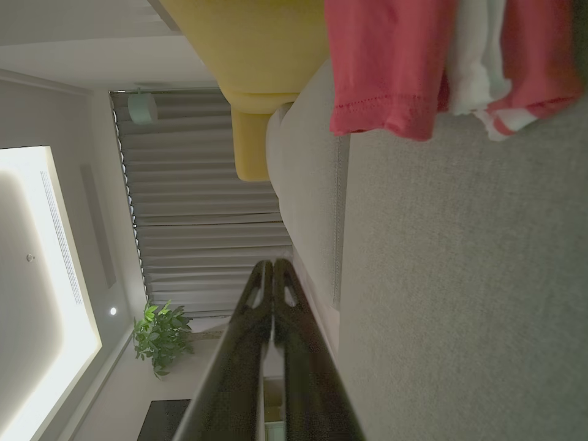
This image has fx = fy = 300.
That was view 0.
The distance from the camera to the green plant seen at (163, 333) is 10.5 feet.
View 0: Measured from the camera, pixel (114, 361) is 10.7 feet away.
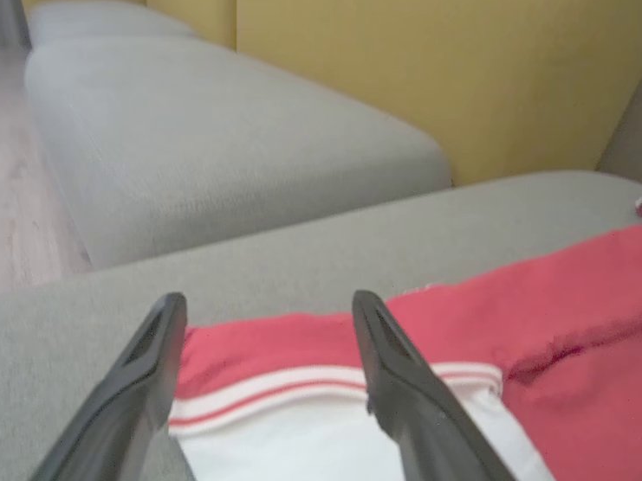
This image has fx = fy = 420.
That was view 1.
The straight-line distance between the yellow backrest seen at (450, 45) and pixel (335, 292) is 2.1 feet.
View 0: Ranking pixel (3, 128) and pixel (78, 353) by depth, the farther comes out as pixel (78, 353).
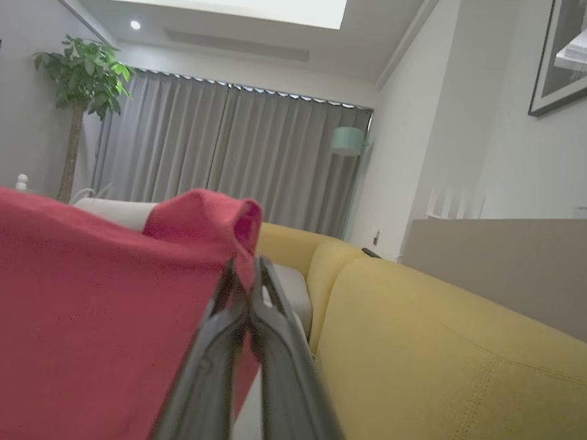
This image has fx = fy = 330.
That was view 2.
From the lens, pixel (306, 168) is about 12.1 feet away.
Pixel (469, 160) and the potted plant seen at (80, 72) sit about 10.0 feet from each other.
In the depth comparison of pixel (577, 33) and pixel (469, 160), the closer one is pixel (577, 33).
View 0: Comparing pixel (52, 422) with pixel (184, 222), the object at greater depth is pixel (184, 222).
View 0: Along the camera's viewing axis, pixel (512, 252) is 0.4 feet out.
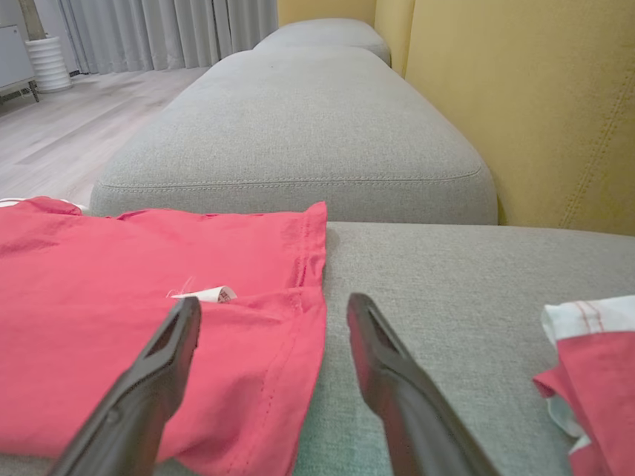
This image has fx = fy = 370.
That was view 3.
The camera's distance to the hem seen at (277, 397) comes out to 0.4 feet.
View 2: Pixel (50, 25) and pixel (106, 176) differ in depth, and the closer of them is pixel (50, 25).
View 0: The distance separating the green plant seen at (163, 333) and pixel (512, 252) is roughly 12.0 feet.
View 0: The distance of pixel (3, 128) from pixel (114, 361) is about 8.6 feet.
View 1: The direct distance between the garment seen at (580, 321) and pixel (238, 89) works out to 2.3 feet.
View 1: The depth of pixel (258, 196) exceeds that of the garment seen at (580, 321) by 0.8 feet.
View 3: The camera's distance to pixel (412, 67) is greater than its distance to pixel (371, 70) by 1.1 feet.
